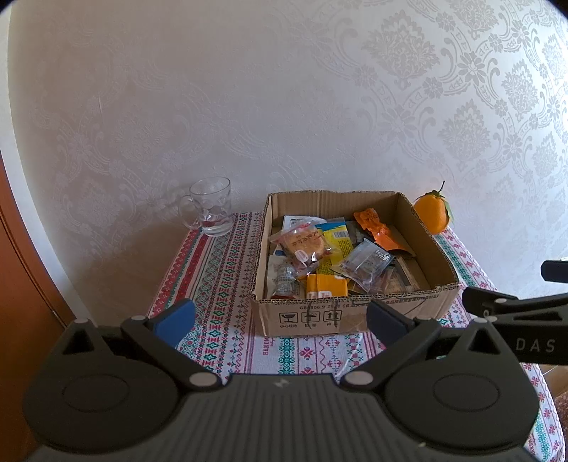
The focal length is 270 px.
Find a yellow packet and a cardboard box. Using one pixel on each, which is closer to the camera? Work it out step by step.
Yellow packet: at (320, 286), depth ≈ 31.5 cm
Cardboard box: at (336, 315), depth ≈ 27.8 cm
Comparison: 27.8 < 31.5
Closer: cardboard box
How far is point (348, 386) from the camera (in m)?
0.06
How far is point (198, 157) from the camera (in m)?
0.49
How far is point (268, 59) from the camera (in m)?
0.39
